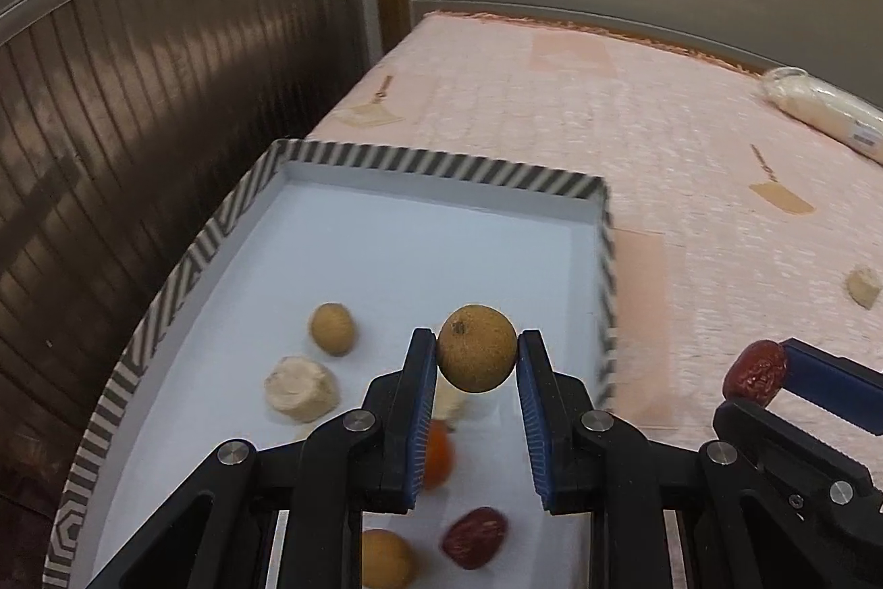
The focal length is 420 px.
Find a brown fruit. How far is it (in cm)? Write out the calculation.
Position in the image: (477, 339)
Edge pixels: (476, 304), (476, 392)
Apparent size = 392 - 304 = 88 px
Physical size ≈ 2.5 cm
Distance = focal length · physical size / apparent size = 420 · 2.5 / 88 = 11.9 cm
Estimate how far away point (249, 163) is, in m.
0.453
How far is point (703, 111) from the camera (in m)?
0.394
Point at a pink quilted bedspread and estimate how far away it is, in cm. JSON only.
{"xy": [717, 269], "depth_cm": 24.1}
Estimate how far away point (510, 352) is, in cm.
11.5
